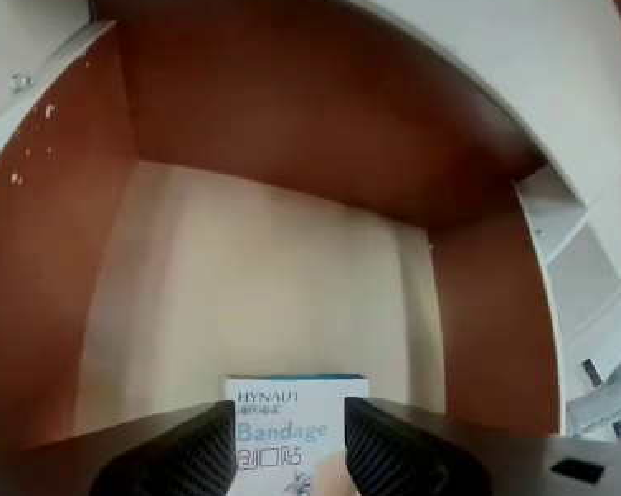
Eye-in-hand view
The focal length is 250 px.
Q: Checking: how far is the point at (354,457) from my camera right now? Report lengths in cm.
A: 7.8
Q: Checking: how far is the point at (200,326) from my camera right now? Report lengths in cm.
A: 12.7
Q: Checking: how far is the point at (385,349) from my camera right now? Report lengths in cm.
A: 17.4
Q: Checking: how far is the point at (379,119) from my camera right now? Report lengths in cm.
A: 13.8
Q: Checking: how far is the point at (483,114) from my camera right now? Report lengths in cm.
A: 12.8
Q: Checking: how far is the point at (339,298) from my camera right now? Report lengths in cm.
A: 17.2
